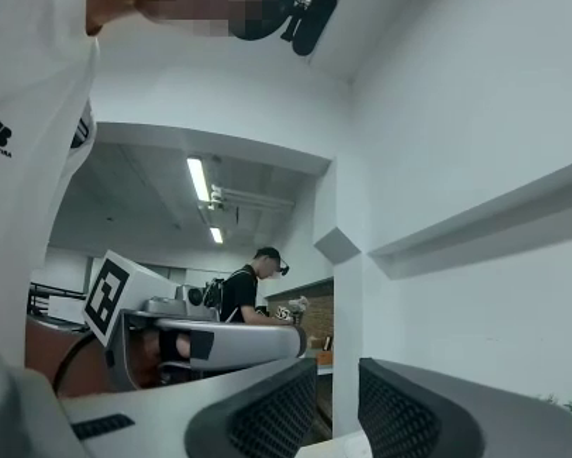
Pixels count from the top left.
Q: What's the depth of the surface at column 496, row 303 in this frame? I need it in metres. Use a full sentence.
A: From where the picture was taken, the surface at column 496, row 303 is about 0.496 m away.
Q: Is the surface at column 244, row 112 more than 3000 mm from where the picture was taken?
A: nope
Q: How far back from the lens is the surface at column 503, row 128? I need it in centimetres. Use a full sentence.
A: The surface at column 503, row 128 has a depth from the camera of 44.5 cm.
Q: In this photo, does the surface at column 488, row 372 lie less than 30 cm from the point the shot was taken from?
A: nope
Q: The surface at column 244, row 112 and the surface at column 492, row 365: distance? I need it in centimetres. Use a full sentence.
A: The surface at column 492, row 365 lies at a distance from the surface at column 244, row 112 of about 201.6 cm.
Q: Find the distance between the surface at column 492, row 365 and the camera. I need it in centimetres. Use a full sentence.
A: The distance from the camera to the surface at column 492, row 365 is 43.8 cm.
